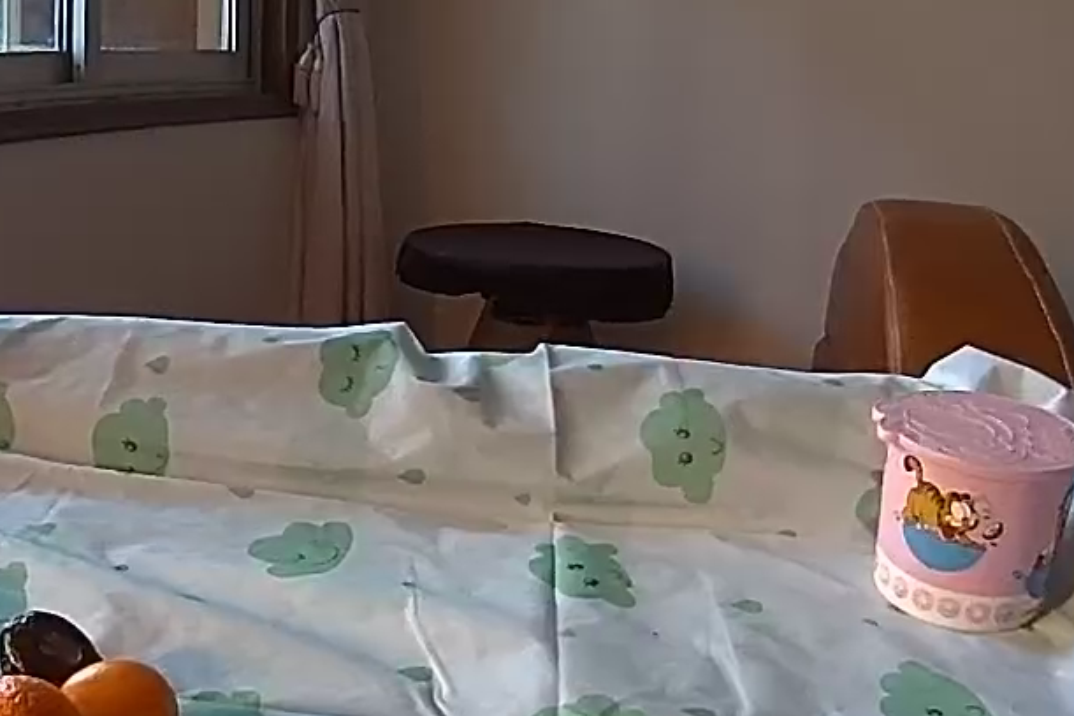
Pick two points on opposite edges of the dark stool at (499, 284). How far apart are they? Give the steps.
Physical size ≈ 55.8 cm
Edges: (405, 284), (672, 284)
Size in pixels = 672 − 405 = 267 px
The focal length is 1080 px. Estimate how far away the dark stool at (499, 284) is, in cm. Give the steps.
Distance from the camera = focal length × physical size / size in pixels = 1080 × 55.8 / 267 = 225.7 cm
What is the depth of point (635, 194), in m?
2.537
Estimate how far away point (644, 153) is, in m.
2.500
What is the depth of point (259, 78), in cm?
243.1
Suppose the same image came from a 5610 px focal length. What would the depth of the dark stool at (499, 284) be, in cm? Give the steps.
Distance from the camera = focal length × physical size / size in pixels = 5610 × 55.8 / 267 = 1172.4 cm
